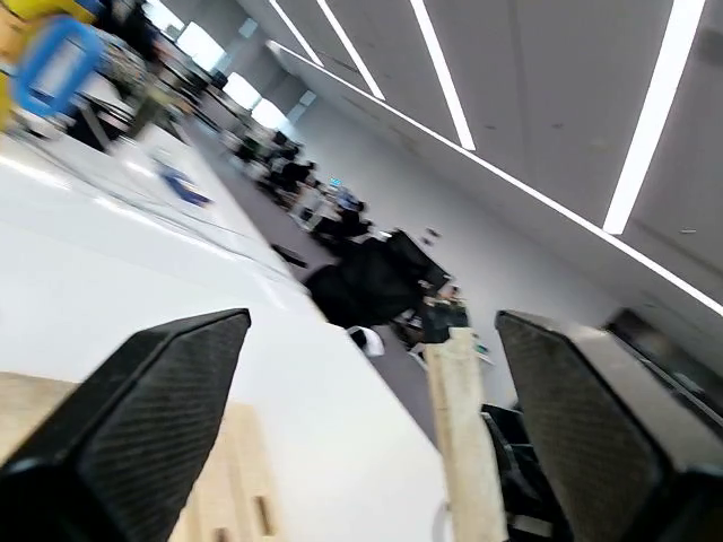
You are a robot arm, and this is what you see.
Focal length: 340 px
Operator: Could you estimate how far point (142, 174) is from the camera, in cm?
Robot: 68.6
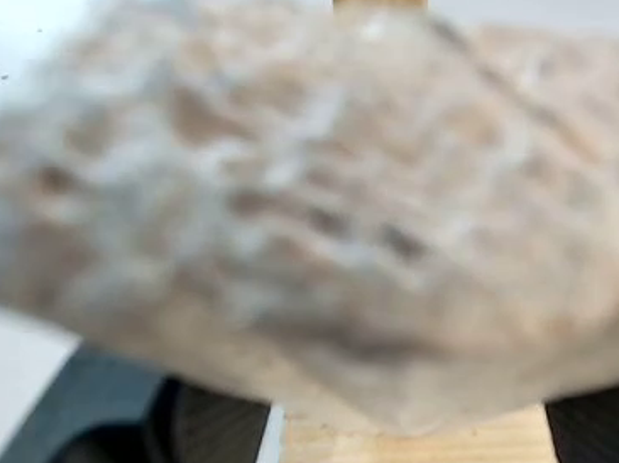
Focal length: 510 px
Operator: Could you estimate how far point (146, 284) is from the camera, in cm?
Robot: 5.8
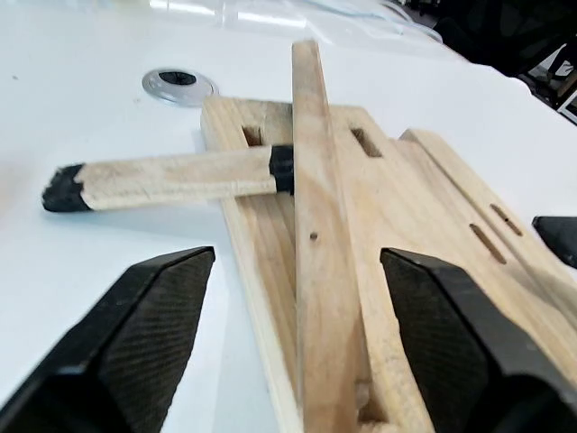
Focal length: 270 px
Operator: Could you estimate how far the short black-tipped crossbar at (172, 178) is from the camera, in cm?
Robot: 14.5
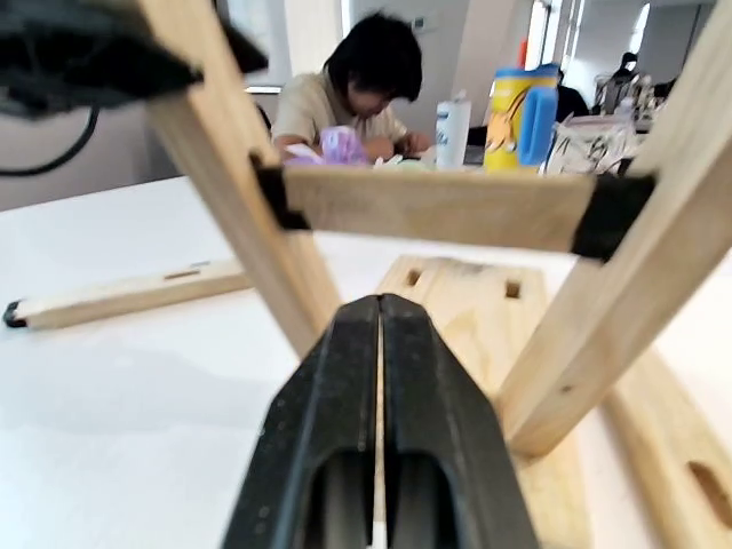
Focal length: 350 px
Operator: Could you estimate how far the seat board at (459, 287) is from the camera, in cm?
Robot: 29.3
